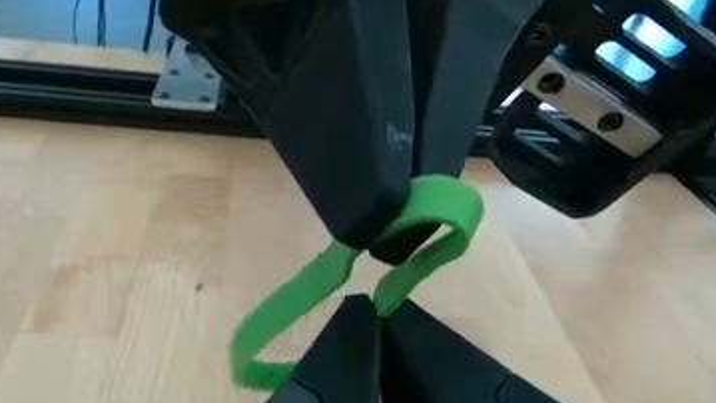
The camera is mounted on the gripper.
Order the spot at pixel (x=713, y=334) and the spot at pixel (x=30, y=356) by distance to the camera: which is closest?

the spot at pixel (x=30, y=356)

What depth does the camera see the spot at pixel (x=533, y=88) at? A rough figure will do.

17 cm

Would the spot at pixel (x=44, y=112) be more than 20 cm from the camera in this shot? Write 1 for yes and 0 for no.

1

how far away is the spot at pixel (x=657, y=354) from the camera in this shot
A rough figure will do.

36 cm

Out of the spot at pixel (x=631, y=98) and the spot at pixel (x=164, y=226), which one is the farther away?

the spot at pixel (x=164, y=226)

what's the real distance the spot at pixel (x=657, y=354) to the spot at pixel (x=631, y=98)
A rough figure will do.

23 cm

how far away is the spot at pixel (x=44, y=112) from the spot at pixel (x=164, y=226)
A rough figure will do.

17 cm

